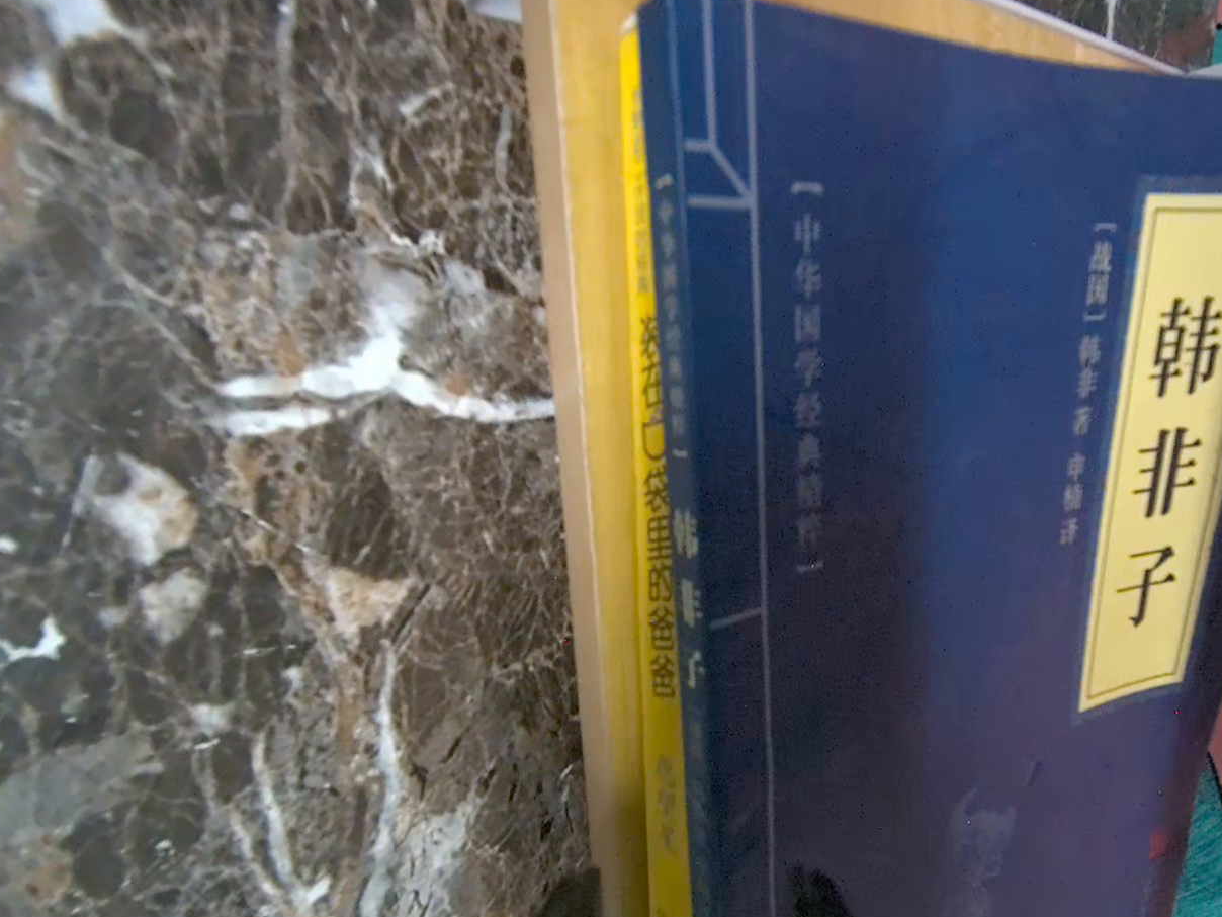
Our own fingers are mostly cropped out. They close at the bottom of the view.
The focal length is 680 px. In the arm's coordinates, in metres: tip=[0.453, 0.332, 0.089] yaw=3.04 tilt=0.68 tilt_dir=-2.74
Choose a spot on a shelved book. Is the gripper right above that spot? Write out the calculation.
Shelved book: pixel (965, 527)
Where the gripper would land: (496, 728)
Error right in the picture ≈ 0.057 m
Error up in the picture ≈ 0.046 m
Picture right, in the arm's axes = (cos(yaw), sin(yaw)) = (cos(3.04), sin(3.04)) = (-0.995, 0.101)
Picture up, in the arm's axes = (-sin(yaw), cos(yaw)) = (-0.101, -0.995)
Move = error right · picture right + error up · picture up = 0.057 · (-0.995, 0.101) + 0.046 · (-0.101, -0.995) = (-0.061, -0.040) m
Target = tip + move = (0.453, 0.332) + (-0.061, -0.040) = (0.392, 0.292) m
Length of the move = √((-0.061)² + (-0.040)²) = 0.073 m
Lined up (within 0.02 m)? 0.073 ≥ 0.02, so no
